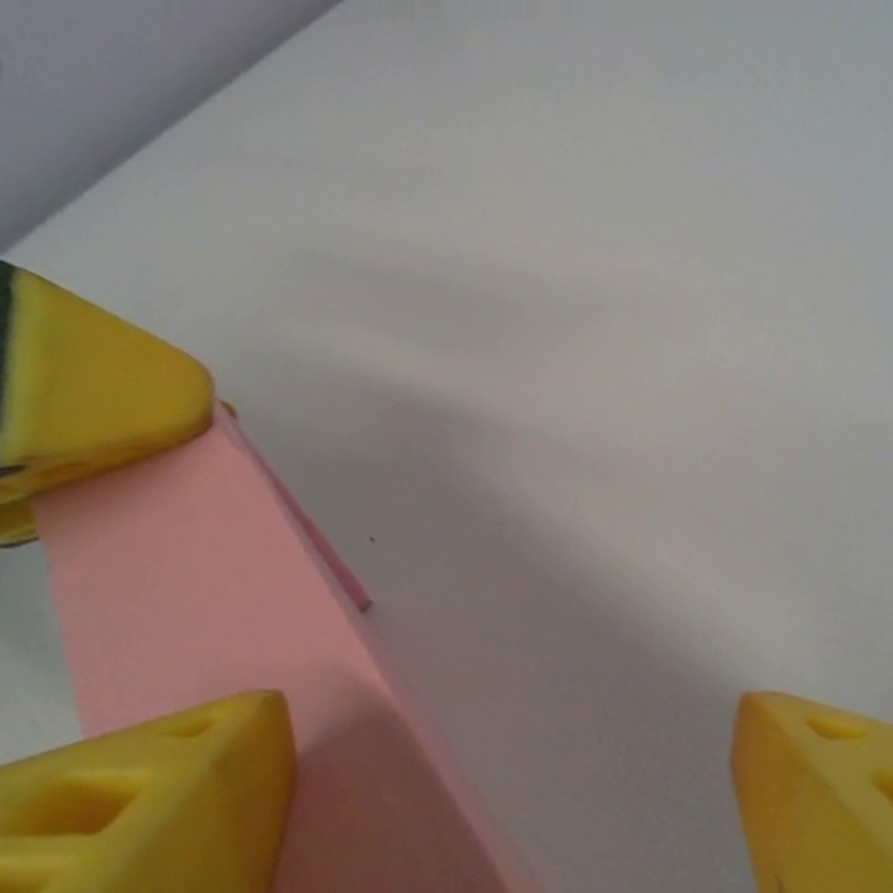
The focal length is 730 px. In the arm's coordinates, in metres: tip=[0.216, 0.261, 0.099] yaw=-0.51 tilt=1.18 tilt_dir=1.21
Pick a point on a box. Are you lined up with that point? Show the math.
Box: at (177, 559)
Where the gripper would land if lowered vertically: (659, 857)
Gap right in the image ≈ -0.062 m
Gap up in the image ≈ 0.034 m
Image right, in the arm's axes = (cos(yaw), sin(yaw)) = (cos(-0.51), sin(-0.51)) = (0.873, -0.488)
Image up, in the arm's axes = (-sin(yaw), cos(yaw)) = (0.488, 0.873)
Move = gap right · image right + gap up · image up = -0.062 · (0.873, -0.488) + 0.034 · (0.488, 0.873) = (-0.038, 0.060) m
Goal = tip + move = (0.216, 0.261) + (-0.038, 0.060) = (0.178, 0.321) m
Distance to move = √((-0.038)² + 0.060²) = 0.071 m
Lined up (within 0.02 m)? 0.071 ≥ 0.02, so no
